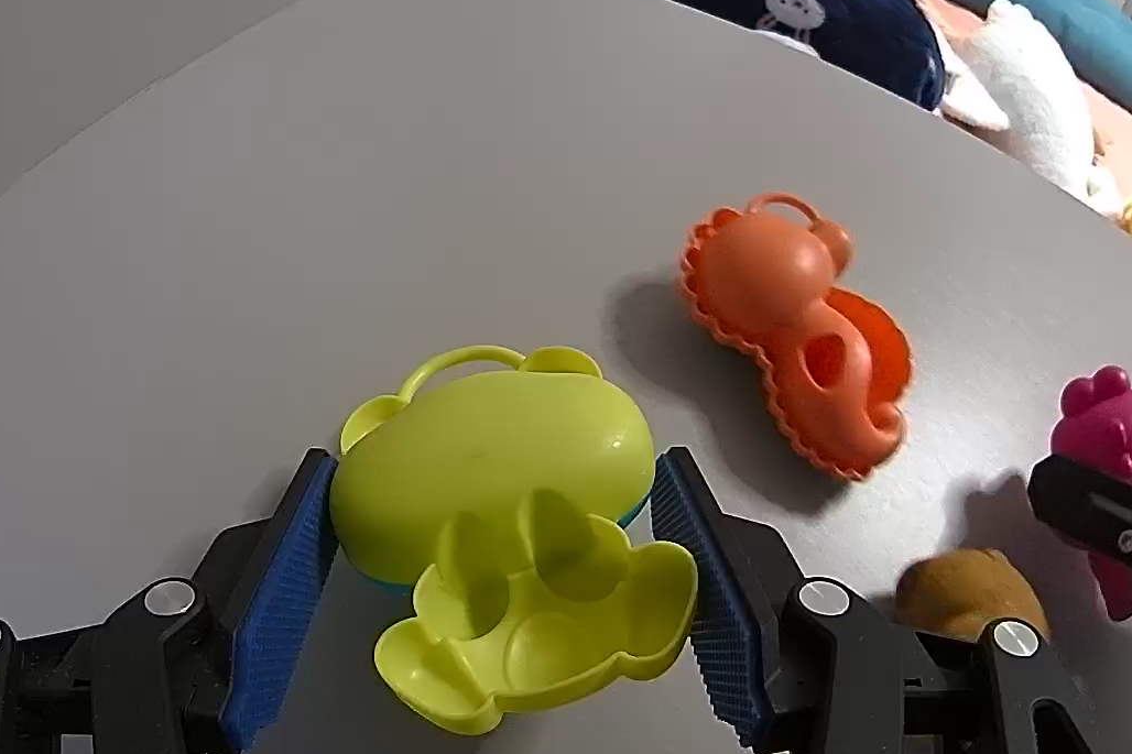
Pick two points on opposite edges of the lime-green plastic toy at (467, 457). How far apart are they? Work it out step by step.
Physical size ≈ 5.1 cm
Endpoints: (331, 499), (635, 406)
Size in pixels = sqrt((635 - 331)^2 + (499 - 406)^2) = 318 px
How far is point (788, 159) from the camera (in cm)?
24.0
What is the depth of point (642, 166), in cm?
22.4
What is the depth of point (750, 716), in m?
0.06
